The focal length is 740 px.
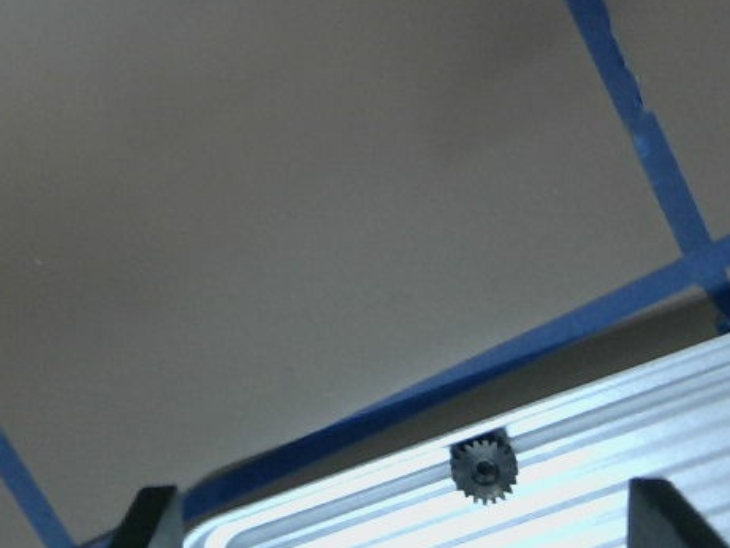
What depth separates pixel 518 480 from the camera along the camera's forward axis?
9.98 inches

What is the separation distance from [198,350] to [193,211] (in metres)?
0.047

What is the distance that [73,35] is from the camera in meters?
0.225

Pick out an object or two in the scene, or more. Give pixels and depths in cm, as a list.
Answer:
- tray [724, 490]: 25.3 cm
- small gear [483, 466]: 24.0 cm

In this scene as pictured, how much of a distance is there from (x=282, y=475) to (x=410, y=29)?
15.5 centimetres

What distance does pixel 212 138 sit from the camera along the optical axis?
0.759ft

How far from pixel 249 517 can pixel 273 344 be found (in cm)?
6.2

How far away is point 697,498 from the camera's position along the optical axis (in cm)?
25.4

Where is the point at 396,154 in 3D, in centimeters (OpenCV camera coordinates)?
(1.0, -3.8, 23.1)

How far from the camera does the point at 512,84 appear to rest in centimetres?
22.6

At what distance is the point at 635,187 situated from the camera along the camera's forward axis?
23.2 cm

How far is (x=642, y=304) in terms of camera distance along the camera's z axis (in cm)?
24.0

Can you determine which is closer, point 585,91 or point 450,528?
point 585,91

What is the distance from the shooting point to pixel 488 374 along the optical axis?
247mm

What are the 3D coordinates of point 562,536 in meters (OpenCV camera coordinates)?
(0.067, 0.089, 0.258)

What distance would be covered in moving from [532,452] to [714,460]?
0.197 ft

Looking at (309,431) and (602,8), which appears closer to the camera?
(602,8)
